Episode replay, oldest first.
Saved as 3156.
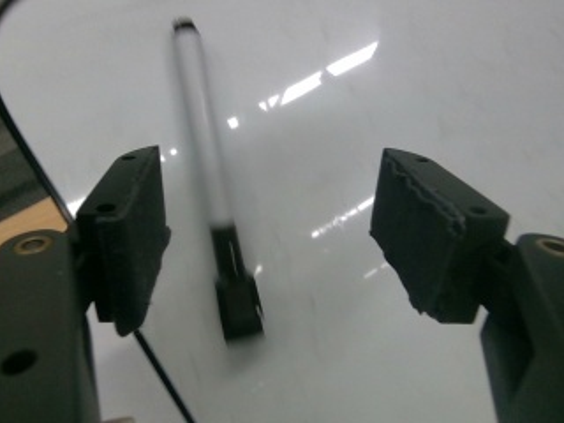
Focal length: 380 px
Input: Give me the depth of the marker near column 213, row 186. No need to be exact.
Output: approx. 6 inches
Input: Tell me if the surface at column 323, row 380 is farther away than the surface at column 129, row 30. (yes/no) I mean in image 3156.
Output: yes
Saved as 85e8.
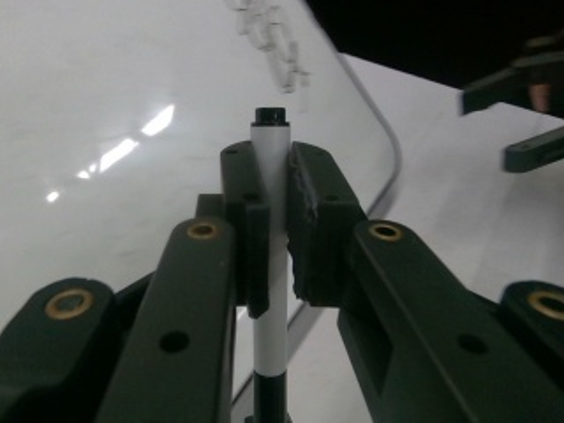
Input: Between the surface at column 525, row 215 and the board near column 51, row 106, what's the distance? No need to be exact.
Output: approx. 15 inches
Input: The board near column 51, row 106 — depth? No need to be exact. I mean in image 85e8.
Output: approx. 7 inches
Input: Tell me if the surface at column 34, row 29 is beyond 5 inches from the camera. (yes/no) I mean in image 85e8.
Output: yes
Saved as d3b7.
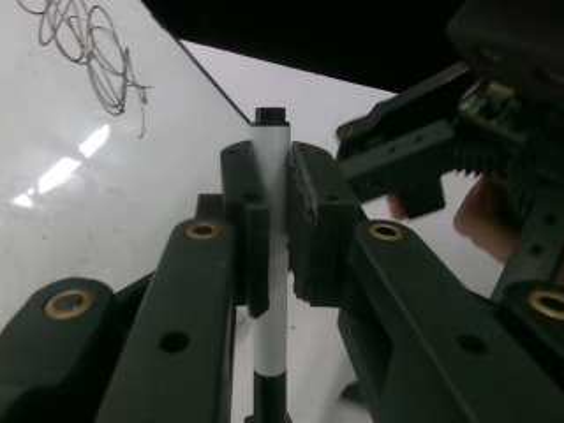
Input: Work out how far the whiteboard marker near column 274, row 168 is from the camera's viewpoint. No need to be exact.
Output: approx. 4 inches
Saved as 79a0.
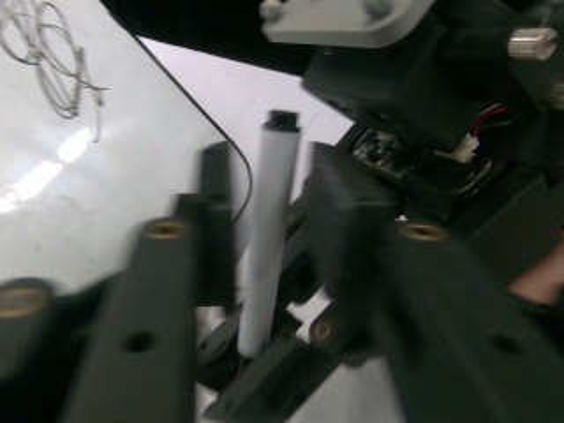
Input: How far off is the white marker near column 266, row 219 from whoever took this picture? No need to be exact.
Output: approx. 4 inches
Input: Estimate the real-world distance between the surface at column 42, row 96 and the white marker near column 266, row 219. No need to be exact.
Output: approx. 6 inches
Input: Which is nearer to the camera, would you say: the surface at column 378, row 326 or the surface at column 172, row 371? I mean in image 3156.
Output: the surface at column 172, row 371
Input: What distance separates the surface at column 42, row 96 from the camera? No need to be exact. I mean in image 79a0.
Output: approx. 8 inches
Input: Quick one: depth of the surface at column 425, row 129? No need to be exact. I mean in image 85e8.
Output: approx. 17 inches
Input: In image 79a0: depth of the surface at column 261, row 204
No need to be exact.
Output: approx. 4 inches
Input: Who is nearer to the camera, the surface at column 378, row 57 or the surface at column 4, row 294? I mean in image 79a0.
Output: the surface at column 4, row 294
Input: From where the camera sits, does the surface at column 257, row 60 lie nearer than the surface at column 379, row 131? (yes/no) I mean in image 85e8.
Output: yes
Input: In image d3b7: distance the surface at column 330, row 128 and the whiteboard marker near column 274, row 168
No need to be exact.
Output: approx. 12 inches
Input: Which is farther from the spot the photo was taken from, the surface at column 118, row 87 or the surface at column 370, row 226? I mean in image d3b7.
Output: the surface at column 118, row 87
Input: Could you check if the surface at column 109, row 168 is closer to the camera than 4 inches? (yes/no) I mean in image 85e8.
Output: no
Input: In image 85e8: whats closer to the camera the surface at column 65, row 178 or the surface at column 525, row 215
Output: the surface at column 65, row 178
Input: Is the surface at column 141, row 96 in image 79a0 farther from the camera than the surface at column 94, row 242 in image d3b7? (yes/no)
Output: yes
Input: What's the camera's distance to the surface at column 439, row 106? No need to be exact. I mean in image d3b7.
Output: approx. 6 inches
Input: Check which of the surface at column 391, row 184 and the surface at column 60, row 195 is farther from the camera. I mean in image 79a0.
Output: the surface at column 60, row 195
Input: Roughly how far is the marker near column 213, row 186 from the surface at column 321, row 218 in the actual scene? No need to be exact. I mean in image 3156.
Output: approx. 2 inches
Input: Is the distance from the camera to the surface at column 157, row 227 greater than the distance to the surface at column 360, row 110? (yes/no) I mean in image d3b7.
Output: no
